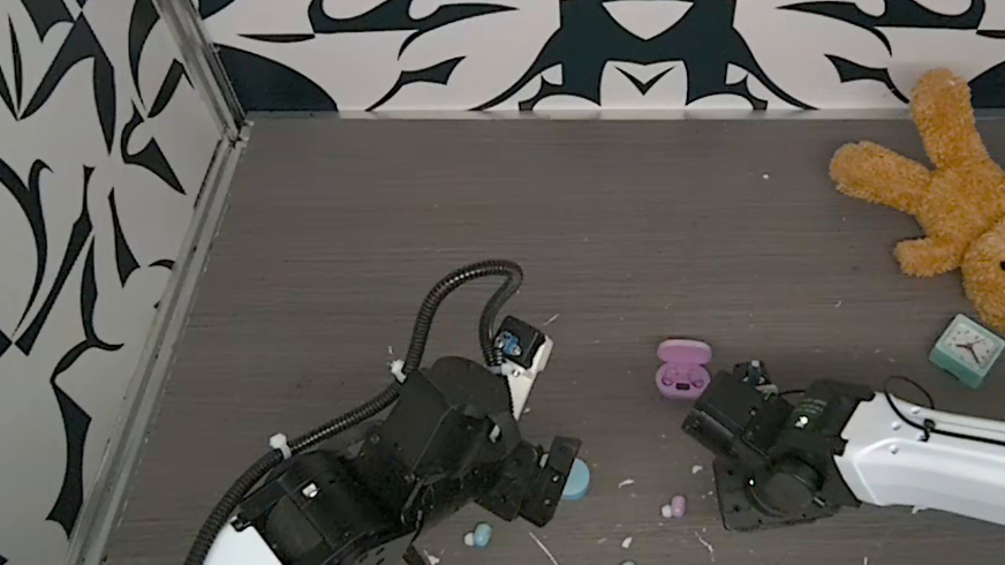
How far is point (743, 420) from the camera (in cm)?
68.3
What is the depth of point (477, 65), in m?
1.218
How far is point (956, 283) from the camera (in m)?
1.056
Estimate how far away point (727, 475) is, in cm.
78.9
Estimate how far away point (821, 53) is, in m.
1.219
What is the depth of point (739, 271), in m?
1.084
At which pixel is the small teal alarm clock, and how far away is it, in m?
(965, 346), 0.991 m
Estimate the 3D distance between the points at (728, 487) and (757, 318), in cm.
28.4
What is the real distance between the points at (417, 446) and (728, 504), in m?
0.343
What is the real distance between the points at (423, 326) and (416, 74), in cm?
74.4
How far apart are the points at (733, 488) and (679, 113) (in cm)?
64.3
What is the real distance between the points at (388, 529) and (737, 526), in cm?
34.9
